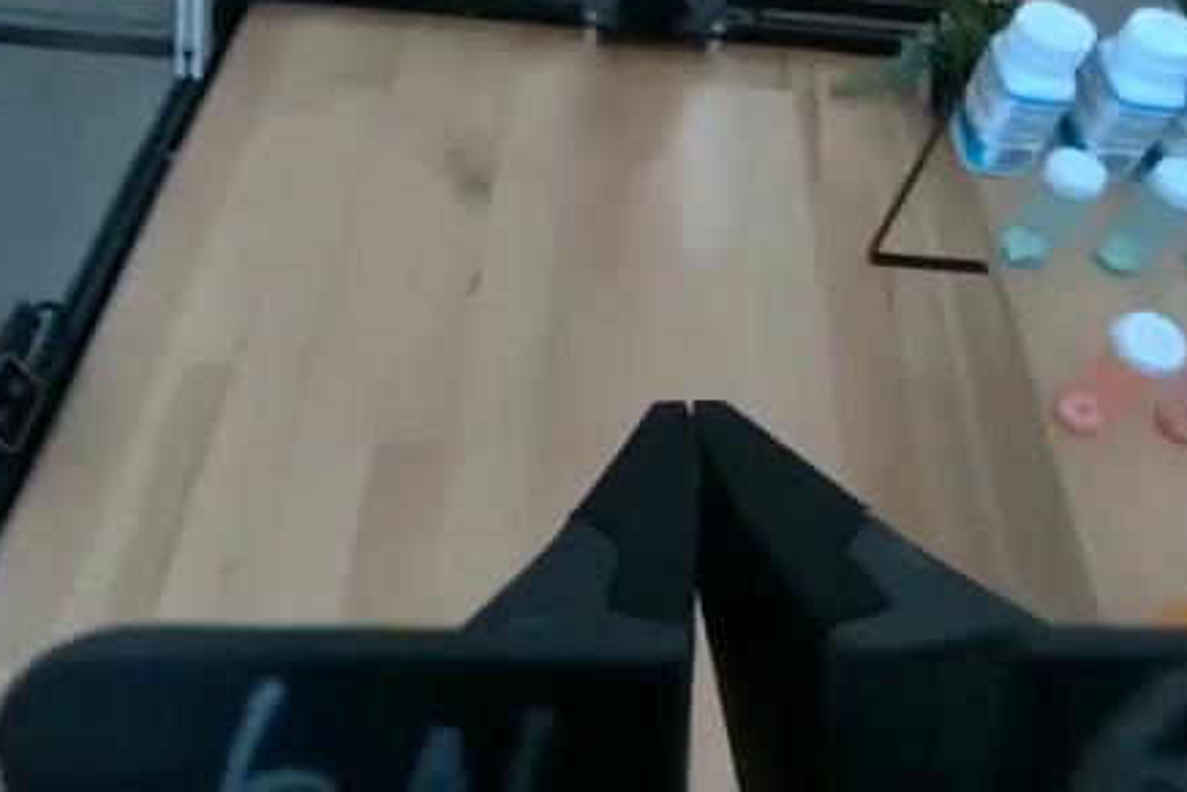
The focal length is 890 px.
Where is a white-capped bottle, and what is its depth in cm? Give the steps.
Location: (1016, 99)
Endpoints: (982, 170), (1063, 7)
Apparent size = sqrt((1063 - 982)**2 + (170 - 7)**2) = 182 px
Physical size ~ 9.0 cm
Depth = focal length * physical size / apparent size = 890 * 9.0 / 182 = 44.0 cm
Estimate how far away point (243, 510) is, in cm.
49.6
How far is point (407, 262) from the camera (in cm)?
61.1
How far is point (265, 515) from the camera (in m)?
0.495
